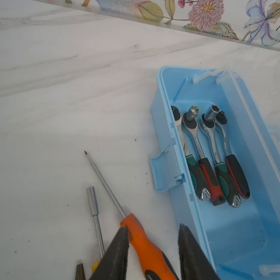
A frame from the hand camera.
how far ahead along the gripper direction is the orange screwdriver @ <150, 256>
Roughly 4.9 centimeters ahead of the tips.
